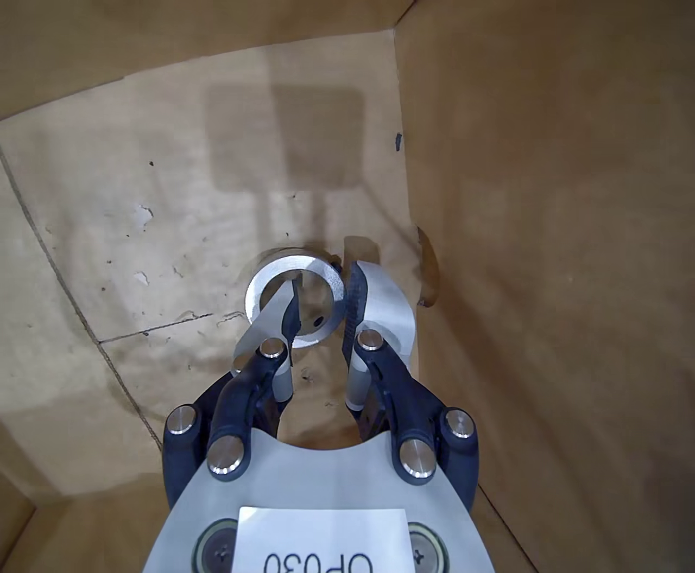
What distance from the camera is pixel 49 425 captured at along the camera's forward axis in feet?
1.561

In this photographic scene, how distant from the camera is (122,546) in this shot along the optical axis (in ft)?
1.557

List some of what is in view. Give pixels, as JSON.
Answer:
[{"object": "metal ring", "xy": [282, 265]}]
